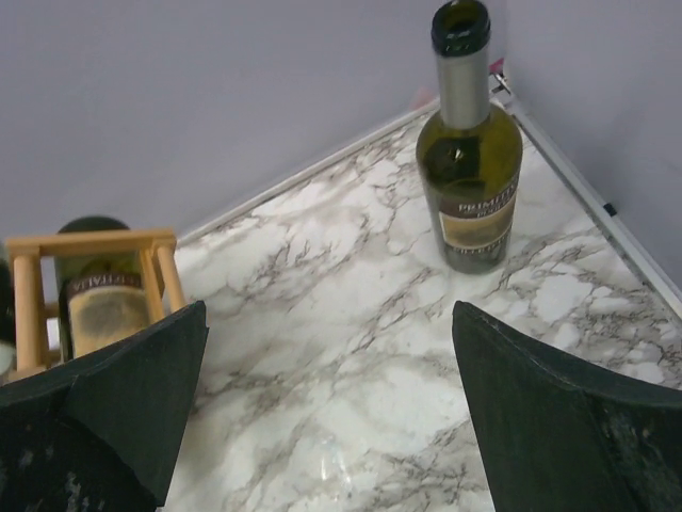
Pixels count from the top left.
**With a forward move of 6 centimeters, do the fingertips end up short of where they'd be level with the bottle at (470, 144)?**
yes

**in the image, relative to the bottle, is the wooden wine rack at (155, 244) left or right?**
left

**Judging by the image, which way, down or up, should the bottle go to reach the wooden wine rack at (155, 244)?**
down

